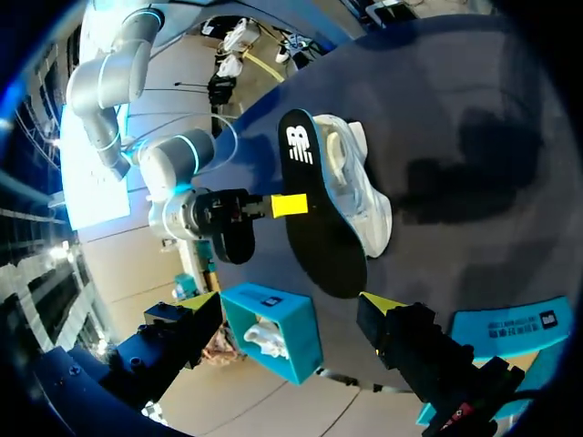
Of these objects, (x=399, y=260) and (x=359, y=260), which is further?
(x=399, y=260)

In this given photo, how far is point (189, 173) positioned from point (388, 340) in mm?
409

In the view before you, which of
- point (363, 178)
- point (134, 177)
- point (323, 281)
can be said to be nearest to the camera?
point (323, 281)

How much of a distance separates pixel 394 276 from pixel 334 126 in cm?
32.5

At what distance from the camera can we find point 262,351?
614 millimetres

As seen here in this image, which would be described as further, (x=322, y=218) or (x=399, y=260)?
(x=399, y=260)

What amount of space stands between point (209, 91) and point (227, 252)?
2532 millimetres

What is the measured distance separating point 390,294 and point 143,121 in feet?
8.158

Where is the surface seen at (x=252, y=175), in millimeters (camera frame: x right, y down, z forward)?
(-125, -160, 623)

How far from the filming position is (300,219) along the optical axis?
23.0 cm

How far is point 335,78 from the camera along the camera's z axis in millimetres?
349

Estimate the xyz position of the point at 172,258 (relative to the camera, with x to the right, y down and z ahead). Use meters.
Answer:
(-1.407, 0.421, 1.976)

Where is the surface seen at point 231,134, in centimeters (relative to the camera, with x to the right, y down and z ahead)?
(-22.5, -34.2, 66.4)

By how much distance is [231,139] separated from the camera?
2.195 feet

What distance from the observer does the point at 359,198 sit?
11.72 inches

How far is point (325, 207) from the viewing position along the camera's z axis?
0.209 metres

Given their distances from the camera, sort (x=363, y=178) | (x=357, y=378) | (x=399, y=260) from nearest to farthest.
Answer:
(x=363, y=178), (x=399, y=260), (x=357, y=378)

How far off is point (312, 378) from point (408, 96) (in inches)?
97.69

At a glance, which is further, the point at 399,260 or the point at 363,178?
the point at 399,260

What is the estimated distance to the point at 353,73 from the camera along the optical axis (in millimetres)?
316

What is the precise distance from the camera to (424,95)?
234 mm

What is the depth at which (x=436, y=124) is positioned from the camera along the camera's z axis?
239 mm

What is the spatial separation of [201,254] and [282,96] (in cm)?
183.1
